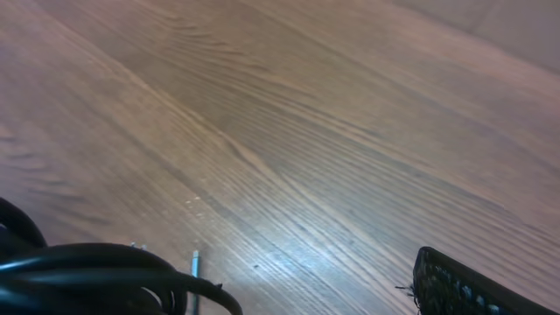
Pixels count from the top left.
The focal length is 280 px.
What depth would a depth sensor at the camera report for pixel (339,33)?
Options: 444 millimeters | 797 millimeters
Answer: 444 millimeters
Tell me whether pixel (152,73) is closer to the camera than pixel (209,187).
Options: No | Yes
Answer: No
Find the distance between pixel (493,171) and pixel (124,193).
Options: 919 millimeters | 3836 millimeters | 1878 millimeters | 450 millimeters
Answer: 450 millimeters
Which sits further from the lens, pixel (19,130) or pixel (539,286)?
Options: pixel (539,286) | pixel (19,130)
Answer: pixel (19,130)
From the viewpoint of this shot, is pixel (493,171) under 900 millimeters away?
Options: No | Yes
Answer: Yes
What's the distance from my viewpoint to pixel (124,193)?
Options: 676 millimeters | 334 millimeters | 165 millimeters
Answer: 334 millimeters
